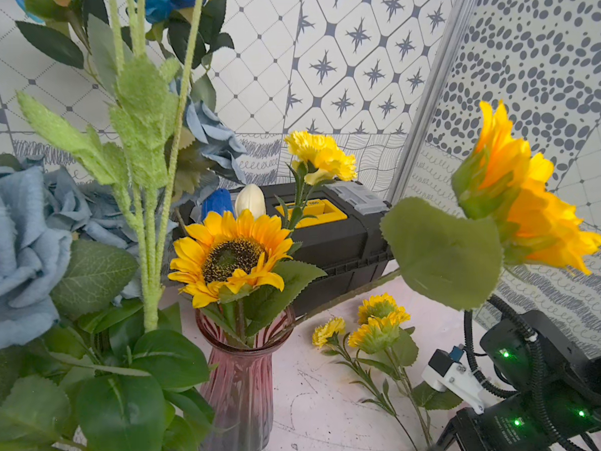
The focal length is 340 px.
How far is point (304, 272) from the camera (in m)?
0.29
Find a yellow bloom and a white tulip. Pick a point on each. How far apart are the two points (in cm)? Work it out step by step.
Yellow bloom: pixel (229, 255), depth ≈ 27.4 cm
White tulip: pixel (250, 196), depth ≈ 36.4 cm
Gap in the image plane ≈ 6.4 cm
Depth gap = 36.4 - 27.4 = 9.0 cm
Total distance = √(gap in the image plane² + depth gap²) = √(6.4² + 9.0²) = 11.0 cm
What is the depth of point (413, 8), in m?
0.67
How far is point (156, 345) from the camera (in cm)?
22.3
